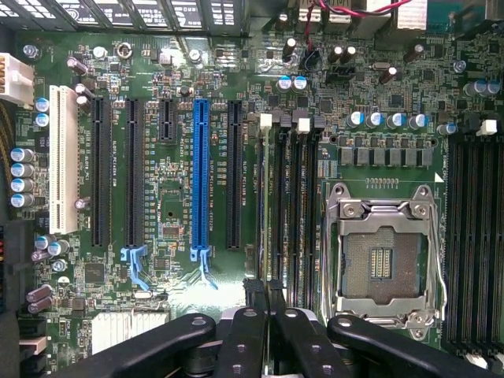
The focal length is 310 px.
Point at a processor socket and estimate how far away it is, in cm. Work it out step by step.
Pixel: (382, 276)
Edges: (322, 259), (440, 262)
Span in the image = √((440 − 322)² + (262 − 259)²) = 118 px
Actual span ≈ 7.8 cm
Distance = focal length × actual span ÷ span in the image = 310 × 7.8 ÷ 118 = 20.5 cm
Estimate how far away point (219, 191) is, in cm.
19.6
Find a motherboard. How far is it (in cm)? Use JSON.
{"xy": [190, 167], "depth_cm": 19.5}
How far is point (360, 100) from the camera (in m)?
0.198
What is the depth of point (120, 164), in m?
0.193
